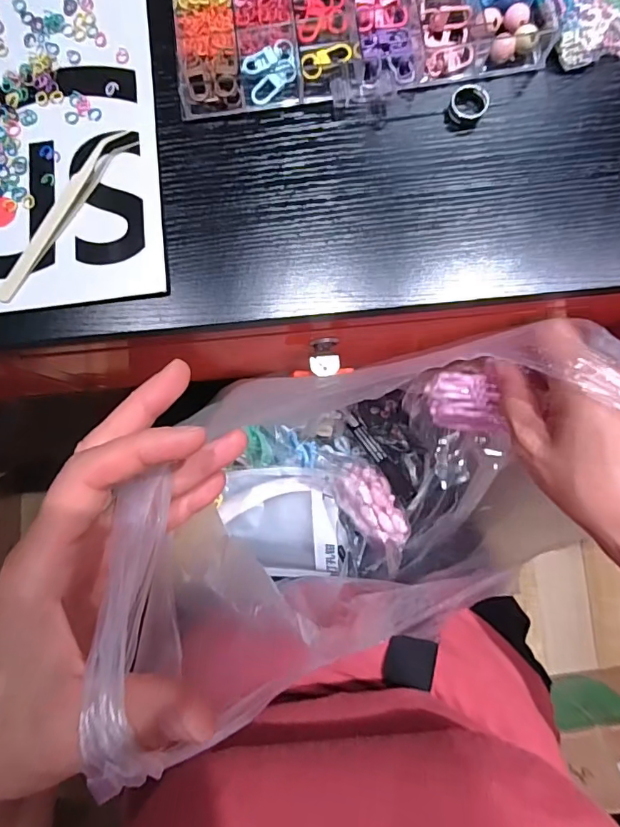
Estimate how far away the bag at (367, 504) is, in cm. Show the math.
Edge pixels: (352, 463), (397, 546)
Physical size ≈ 8.0 cm
Apparent size = √((397 − 352)² + (546 − 463)²) = 94 px
Focal length ≈ 490 px
Distance = focal length × physical size / apparent size = 490 × 8.0 / 94 = 41.7 cm
